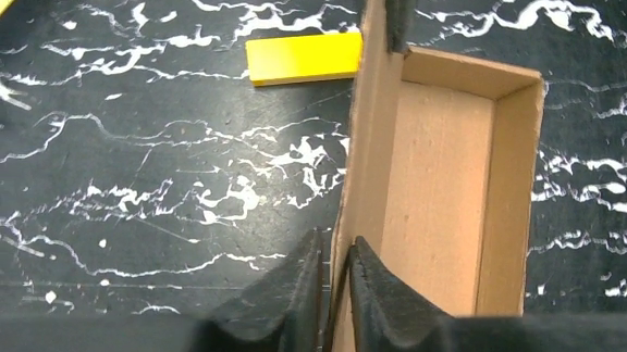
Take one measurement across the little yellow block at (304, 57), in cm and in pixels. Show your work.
Actual span ≈ 3.1 cm
Endpoints: (303, 36), (307, 81)
Span in pixels = √((307 - 303)² + (81 - 36)²) = 45 px
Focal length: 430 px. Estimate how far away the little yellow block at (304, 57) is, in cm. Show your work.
Distance = focal length · actual span / span in pixels = 430 · 3.1 / 45 = 29.6 cm
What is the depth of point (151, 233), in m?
0.294
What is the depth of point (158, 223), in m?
0.295
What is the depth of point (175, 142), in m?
0.299
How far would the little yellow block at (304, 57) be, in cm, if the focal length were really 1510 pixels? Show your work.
Distance = focal length · actual span / span in pixels = 1510 · 3.1 / 45 = 104.0 cm
